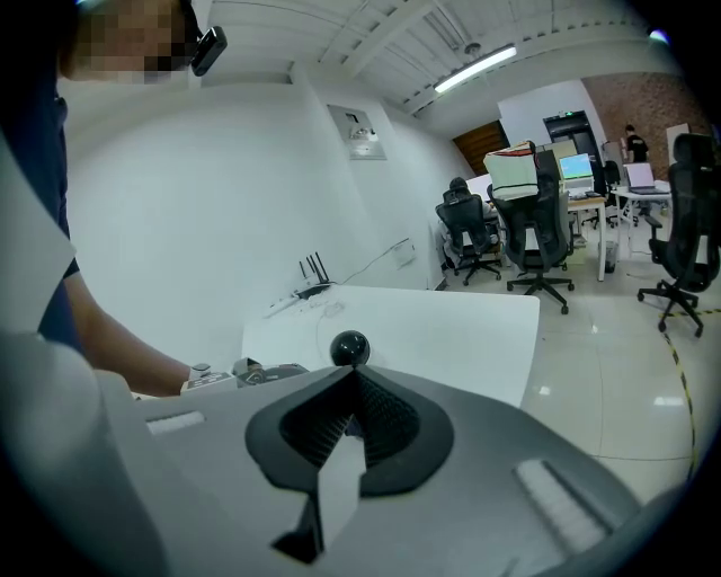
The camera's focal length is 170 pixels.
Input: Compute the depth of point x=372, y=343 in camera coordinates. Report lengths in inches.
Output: 15.4 in
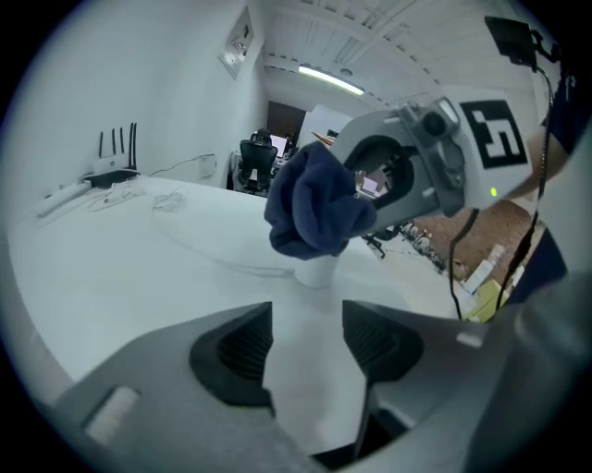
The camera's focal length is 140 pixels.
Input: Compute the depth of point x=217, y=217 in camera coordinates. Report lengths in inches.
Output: 12.2 in
